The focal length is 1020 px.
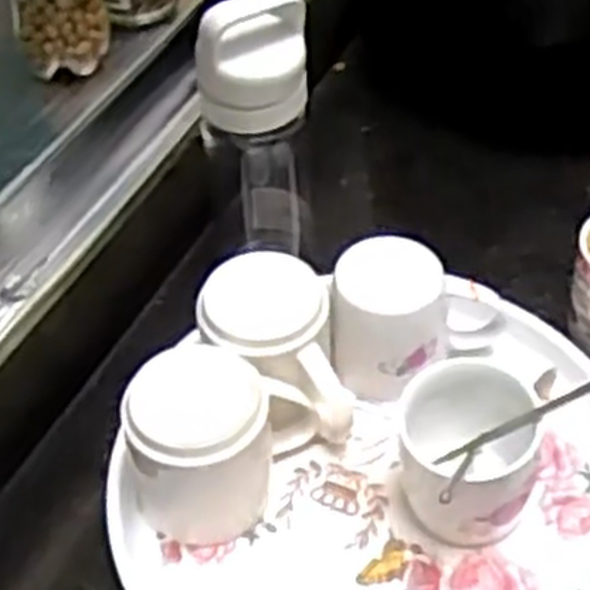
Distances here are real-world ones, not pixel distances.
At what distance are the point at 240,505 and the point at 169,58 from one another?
304 millimetres

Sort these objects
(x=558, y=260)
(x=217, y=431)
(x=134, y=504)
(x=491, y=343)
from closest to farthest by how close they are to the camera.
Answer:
(x=217, y=431) → (x=134, y=504) → (x=491, y=343) → (x=558, y=260)

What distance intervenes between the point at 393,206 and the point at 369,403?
0.664 feet

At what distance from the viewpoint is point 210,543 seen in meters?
0.60

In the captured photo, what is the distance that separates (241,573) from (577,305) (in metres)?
0.27

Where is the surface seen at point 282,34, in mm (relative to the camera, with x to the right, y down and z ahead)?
(-7, -160, 615)

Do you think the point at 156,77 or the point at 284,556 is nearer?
the point at 284,556

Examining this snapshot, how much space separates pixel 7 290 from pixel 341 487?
0.23m

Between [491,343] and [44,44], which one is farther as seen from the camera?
[491,343]

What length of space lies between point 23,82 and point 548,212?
406mm

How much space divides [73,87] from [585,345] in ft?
1.22

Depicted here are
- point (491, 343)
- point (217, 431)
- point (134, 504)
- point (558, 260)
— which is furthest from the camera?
point (558, 260)

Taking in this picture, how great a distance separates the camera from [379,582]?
58.4cm

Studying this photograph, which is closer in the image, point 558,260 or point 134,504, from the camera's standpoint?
point 134,504

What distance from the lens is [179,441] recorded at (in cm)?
54.5

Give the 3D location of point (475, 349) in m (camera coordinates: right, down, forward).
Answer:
(0.119, 0.035, 0.679)

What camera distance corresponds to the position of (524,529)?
600mm

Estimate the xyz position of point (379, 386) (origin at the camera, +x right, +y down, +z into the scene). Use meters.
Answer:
(0.054, 0.058, 0.667)

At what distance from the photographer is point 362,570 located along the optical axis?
0.59m

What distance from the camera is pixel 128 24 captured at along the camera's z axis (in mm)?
678

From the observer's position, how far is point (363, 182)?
813mm

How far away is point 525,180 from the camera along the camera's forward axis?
823 millimetres

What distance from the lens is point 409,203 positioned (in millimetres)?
812
